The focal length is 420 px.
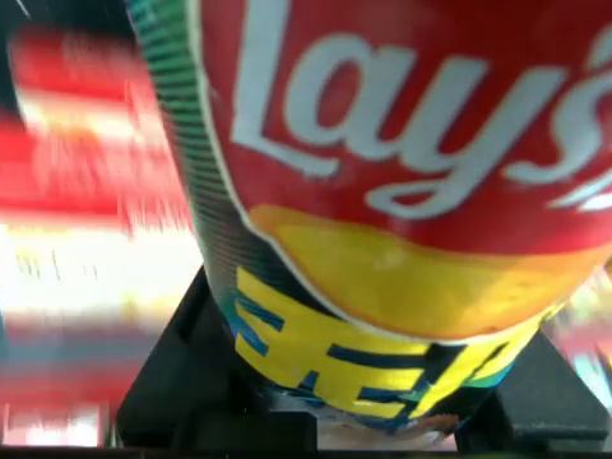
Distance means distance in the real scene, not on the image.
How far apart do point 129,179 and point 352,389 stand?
21.3 cm

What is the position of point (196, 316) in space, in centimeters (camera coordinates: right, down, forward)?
(-2.3, 1.8, 9.0)

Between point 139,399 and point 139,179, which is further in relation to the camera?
point 139,179

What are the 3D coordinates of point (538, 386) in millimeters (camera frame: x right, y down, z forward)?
(43, 29, 78)

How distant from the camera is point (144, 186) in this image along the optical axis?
0.246 m

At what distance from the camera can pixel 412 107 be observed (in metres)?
0.039

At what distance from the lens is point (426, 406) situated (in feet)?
0.235

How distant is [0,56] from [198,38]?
474mm

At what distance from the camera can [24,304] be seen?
0.288m

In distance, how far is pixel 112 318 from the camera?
31.8 centimetres

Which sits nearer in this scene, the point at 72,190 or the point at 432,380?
the point at 432,380

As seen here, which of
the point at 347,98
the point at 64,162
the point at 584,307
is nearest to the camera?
the point at 347,98

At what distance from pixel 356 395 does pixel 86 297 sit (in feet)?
0.911

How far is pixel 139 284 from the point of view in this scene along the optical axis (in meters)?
0.299

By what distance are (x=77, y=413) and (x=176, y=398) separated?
0.306 meters

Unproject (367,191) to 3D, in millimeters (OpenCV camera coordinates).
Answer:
(7, -4, 46)

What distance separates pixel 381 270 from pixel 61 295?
0.976 feet

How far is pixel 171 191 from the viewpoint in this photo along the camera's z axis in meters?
0.253

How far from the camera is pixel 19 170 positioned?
8.73 inches

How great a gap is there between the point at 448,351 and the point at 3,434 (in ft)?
1.175

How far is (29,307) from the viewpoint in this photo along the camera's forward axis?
29.1cm

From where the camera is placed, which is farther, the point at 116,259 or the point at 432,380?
the point at 116,259

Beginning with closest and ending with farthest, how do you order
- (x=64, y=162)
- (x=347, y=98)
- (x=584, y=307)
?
(x=347, y=98), (x=64, y=162), (x=584, y=307)
